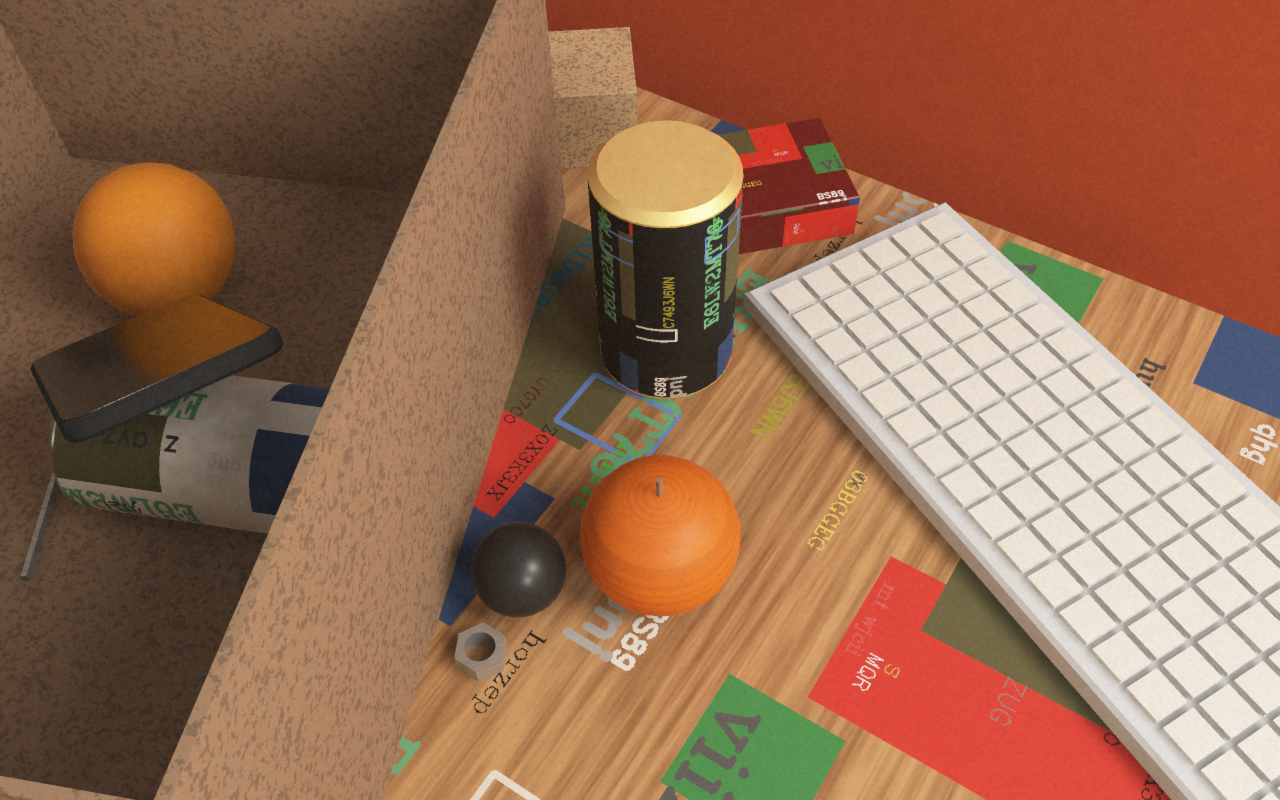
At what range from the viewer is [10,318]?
1.992 feet

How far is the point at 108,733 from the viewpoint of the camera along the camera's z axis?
0.47 metres

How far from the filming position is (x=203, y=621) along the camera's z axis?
0.50 m

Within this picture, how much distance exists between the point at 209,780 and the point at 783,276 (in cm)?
38.6

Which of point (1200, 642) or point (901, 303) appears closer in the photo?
point (1200, 642)

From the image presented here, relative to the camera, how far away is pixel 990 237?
633mm

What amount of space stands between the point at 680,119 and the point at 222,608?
15.09 inches

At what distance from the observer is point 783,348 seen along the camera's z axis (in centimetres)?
58.1

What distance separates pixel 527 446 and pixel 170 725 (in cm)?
19.3

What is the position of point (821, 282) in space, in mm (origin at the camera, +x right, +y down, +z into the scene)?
(92, -60, 592)

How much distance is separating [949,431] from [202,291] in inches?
14.44

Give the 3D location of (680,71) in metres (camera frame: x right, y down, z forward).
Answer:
(0.037, -0.301, 1.069)

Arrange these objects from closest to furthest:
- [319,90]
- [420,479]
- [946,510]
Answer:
1. [420,479]
2. [946,510]
3. [319,90]

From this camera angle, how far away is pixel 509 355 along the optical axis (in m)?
0.57

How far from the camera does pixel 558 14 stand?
1.11 m

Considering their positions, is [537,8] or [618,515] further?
[537,8]

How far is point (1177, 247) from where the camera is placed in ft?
2.96

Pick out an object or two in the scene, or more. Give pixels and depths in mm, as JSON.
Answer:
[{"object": "nut", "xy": [475, 639], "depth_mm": 487}]
